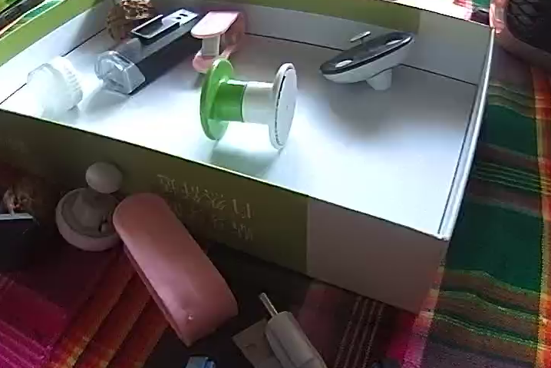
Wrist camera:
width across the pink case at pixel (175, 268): 18 millimeters
